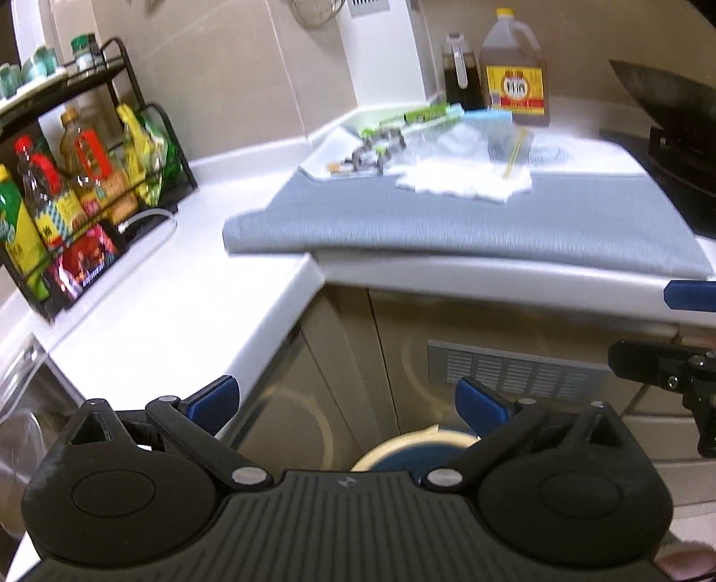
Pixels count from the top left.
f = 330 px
Q: Need depth of the spot at (118,91) from the camera.
A: 51.1 cm
Q: please estimate depth for the spot at (495,114)
A: 50.1 cm
Q: Depth to the spot at (174,332), please.
A: 28.3 cm
Q: Please tell me the depth of the spot at (119,277) as seen from the camera.
A: 41.7 cm
Q: Let me know the depth of the spot at (287,60).
A: 41.2 cm
Q: Estimate depth: the spot at (364,446).
A: 54.4 cm
